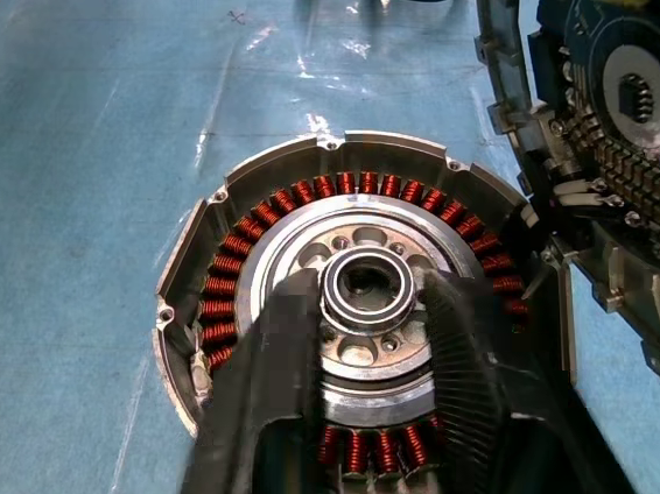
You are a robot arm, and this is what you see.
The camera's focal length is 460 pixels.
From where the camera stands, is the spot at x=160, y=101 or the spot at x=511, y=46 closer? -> The spot at x=511, y=46.
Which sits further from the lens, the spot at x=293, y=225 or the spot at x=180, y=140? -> The spot at x=180, y=140.
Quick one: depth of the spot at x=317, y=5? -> 20.9 cm.
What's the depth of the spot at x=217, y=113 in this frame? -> 17.1 cm.
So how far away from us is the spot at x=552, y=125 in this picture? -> 9.4 cm.
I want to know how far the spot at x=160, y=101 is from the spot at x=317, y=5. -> 8.8 cm.
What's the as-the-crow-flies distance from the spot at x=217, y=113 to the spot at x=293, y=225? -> 7.9 cm.
